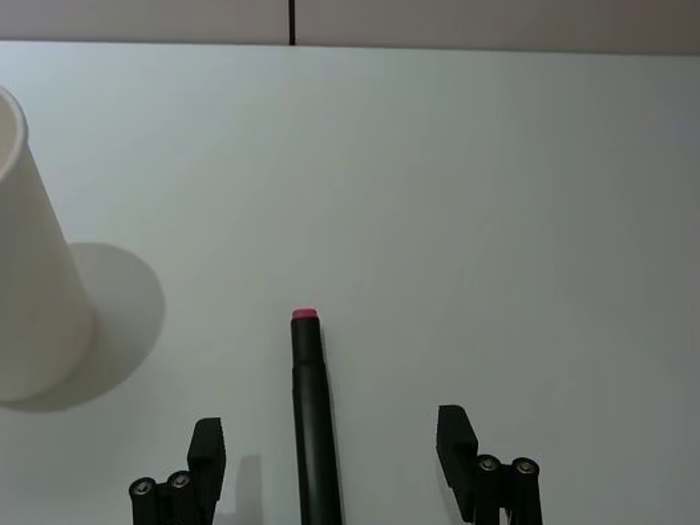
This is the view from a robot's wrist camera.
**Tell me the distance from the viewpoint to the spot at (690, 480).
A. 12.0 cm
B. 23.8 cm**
B. 23.8 cm

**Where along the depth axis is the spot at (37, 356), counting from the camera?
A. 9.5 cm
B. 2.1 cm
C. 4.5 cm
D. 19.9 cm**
D. 19.9 cm

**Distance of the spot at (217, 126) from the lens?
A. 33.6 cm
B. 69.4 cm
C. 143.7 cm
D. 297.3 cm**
A. 33.6 cm

